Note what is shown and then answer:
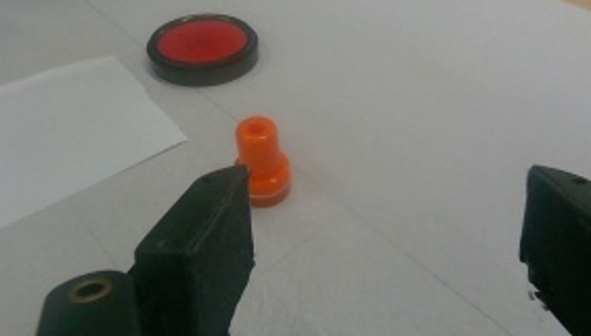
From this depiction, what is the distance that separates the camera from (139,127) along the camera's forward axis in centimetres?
25.8

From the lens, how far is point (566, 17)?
13.36 inches

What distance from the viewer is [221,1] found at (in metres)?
0.367

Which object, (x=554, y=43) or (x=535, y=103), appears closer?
(x=535, y=103)

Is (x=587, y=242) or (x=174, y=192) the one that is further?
(x=174, y=192)

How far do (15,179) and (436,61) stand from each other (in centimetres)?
24.9

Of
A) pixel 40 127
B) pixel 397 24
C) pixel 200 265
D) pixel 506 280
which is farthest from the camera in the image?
pixel 397 24

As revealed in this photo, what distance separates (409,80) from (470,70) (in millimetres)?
45

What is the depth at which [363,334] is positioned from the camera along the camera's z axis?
0.168 metres

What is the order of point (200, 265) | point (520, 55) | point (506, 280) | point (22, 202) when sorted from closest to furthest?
1. point (200, 265)
2. point (506, 280)
3. point (22, 202)
4. point (520, 55)

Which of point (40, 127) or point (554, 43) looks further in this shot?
point (554, 43)

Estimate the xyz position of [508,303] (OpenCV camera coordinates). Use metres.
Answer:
(0.085, 0.054, 0.172)

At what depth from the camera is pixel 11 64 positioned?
1.007ft

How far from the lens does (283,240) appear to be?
200mm

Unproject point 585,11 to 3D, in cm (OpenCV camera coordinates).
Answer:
(23.7, -12.8, 34.6)

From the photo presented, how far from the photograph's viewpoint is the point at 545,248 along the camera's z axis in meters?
0.083

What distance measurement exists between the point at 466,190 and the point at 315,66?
132mm

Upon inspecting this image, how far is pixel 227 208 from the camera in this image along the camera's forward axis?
3.37 inches

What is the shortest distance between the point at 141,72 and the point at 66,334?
26.0 centimetres

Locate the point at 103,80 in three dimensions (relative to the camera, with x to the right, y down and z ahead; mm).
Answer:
(-115, -53, 291)

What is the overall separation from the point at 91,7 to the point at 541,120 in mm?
329

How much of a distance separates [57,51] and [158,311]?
296mm

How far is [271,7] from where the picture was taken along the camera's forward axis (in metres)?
0.359
